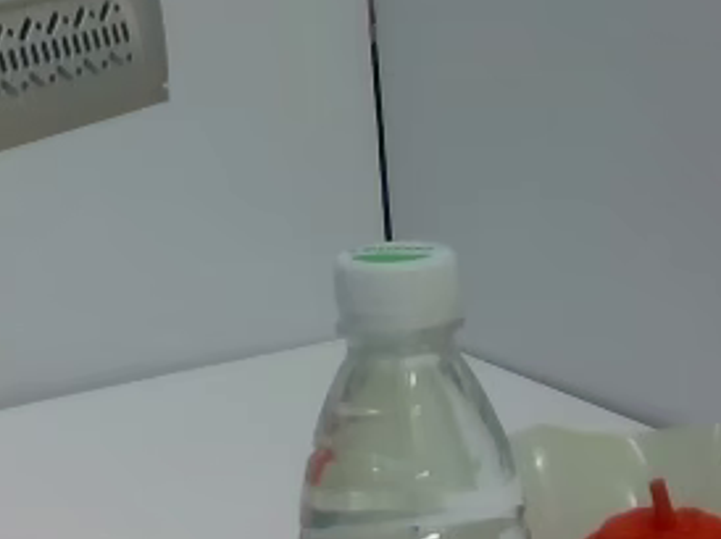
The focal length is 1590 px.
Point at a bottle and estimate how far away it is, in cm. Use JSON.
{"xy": [406, 514], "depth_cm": 39.5}
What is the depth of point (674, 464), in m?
0.61
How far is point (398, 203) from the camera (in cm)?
100.4
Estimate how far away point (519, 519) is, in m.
0.41
